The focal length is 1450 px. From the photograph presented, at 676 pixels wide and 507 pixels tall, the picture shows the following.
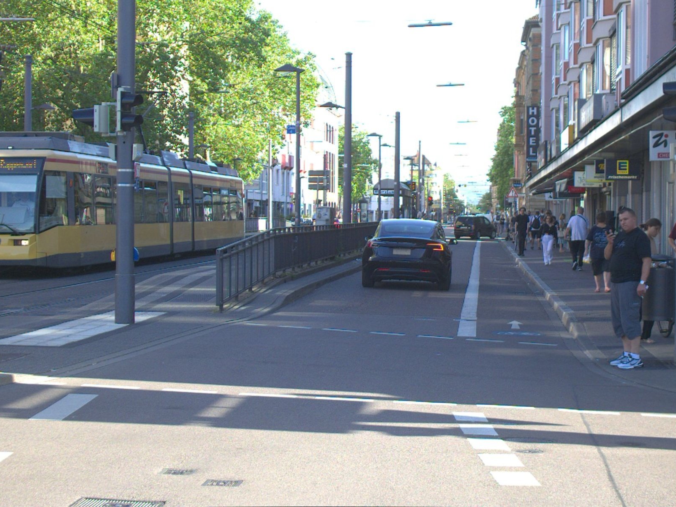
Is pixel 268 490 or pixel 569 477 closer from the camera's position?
pixel 268 490

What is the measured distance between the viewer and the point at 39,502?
7.82 m

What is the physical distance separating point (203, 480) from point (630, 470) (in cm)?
282

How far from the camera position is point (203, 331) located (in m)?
18.4

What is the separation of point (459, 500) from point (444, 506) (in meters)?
0.13

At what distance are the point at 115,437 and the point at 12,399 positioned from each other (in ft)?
6.69

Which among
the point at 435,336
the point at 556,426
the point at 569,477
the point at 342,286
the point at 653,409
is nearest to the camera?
the point at 569,477

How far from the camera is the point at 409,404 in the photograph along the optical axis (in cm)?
1233

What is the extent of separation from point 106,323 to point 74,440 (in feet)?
30.4

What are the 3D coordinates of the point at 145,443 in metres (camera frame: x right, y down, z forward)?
(-1.32, 1.29, 9.89)

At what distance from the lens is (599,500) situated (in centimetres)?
827

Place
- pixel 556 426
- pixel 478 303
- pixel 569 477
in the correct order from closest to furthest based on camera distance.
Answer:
pixel 569 477, pixel 556 426, pixel 478 303

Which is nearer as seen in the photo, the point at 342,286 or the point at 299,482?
the point at 299,482

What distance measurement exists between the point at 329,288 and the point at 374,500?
797 inches

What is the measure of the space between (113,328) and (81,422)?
7877mm

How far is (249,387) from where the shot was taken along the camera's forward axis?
43.3 ft

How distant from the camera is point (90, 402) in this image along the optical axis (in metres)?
11.8

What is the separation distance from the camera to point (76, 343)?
16.5 metres

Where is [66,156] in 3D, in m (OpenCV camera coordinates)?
(-6.30, -2.24, 33.50)

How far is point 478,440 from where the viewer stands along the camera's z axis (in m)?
10.4

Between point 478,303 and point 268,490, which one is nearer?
point 268,490

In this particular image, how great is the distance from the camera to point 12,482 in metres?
8.51

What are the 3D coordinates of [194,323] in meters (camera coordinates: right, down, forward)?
(-1.97, 0.94, 19.74)
